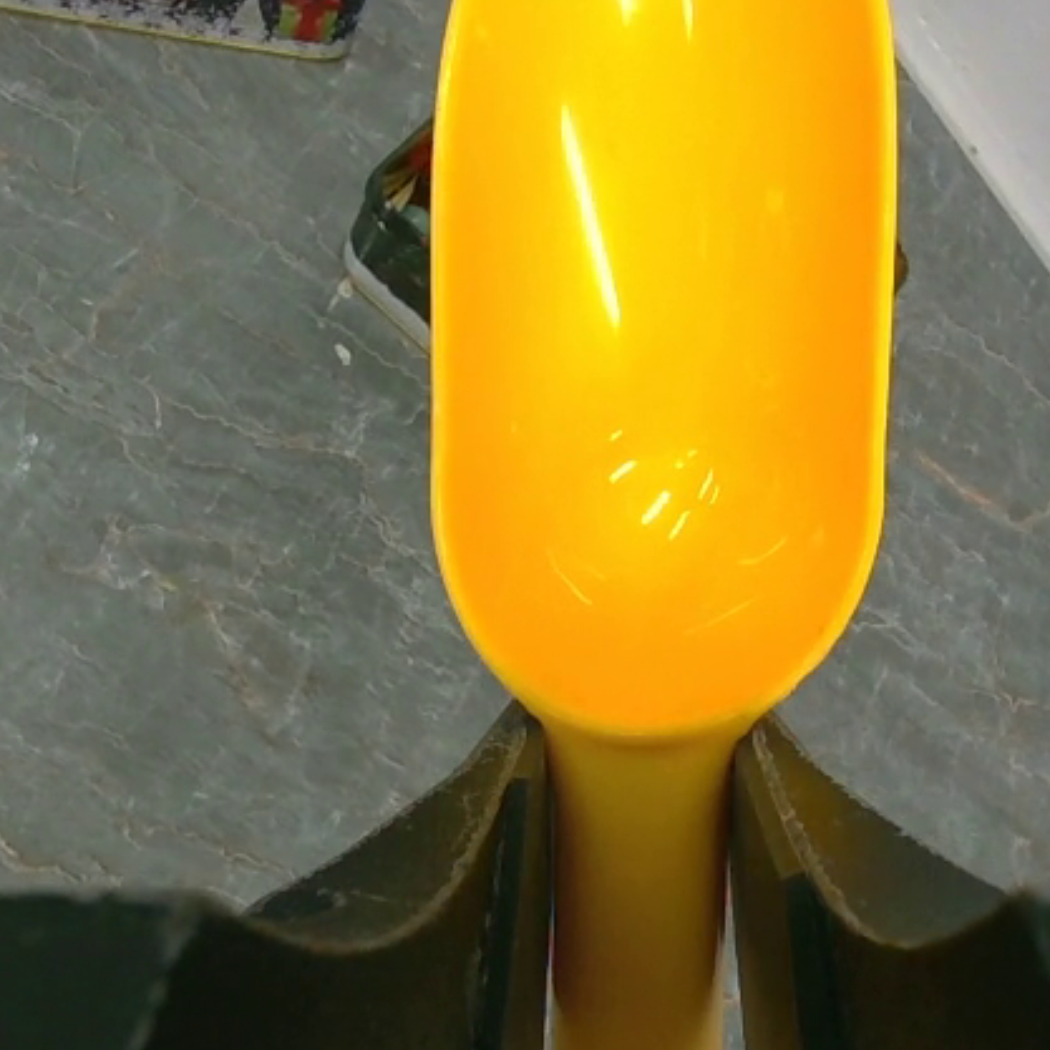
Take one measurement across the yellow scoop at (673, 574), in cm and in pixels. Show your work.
Real size ≈ 5.4 cm
Edges: (444, 574), (864, 574)
Apparent size = 864 - 444 = 420 px
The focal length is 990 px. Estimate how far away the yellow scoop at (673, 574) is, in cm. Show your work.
Distance = focal length * real size / apparent size = 990 * 5.4 / 420 = 12.7 cm
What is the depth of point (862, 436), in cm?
12.7
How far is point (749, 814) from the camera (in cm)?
10.6
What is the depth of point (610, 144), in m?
0.123
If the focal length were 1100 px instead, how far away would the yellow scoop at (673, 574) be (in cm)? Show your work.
Distance = focal length * real size / apparent size = 1100 * 5.4 / 420 = 14.1 cm
